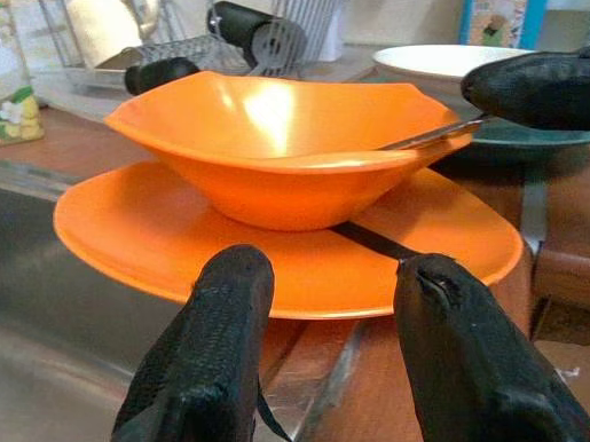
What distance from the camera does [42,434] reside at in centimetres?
32.8

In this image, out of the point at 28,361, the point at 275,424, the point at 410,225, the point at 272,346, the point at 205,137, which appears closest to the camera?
the point at 275,424

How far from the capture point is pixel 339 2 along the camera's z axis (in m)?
0.620

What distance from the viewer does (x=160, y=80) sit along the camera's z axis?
1.378 ft

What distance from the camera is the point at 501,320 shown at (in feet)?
0.238

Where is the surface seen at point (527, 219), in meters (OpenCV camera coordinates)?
(0.145, -0.001, 0.290)

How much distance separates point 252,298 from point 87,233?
158mm

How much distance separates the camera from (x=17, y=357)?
0.373m

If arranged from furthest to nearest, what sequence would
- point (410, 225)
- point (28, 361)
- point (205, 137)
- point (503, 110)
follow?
point (28, 361)
point (205, 137)
point (410, 225)
point (503, 110)

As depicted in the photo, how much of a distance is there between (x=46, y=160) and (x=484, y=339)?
393 mm

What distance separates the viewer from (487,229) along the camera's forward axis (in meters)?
0.237

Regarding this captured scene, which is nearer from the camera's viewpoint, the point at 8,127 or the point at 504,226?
the point at 504,226

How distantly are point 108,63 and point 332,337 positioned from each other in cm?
45.7

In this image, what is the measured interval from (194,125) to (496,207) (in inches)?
7.89

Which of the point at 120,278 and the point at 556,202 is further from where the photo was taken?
the point at 556,202

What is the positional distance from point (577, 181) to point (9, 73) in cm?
46.1

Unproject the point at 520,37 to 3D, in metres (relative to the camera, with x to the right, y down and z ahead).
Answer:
(0.287, -0.233, 0.592)

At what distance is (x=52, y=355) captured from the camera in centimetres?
37.2

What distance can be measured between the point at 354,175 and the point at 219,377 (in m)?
0.133

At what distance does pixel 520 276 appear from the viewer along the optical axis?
22.4 cm

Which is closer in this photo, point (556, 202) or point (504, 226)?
point (504, 226)

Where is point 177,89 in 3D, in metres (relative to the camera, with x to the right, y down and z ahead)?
(-0.076, -0.084, 0.299)

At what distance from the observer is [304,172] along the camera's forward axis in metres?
0.177
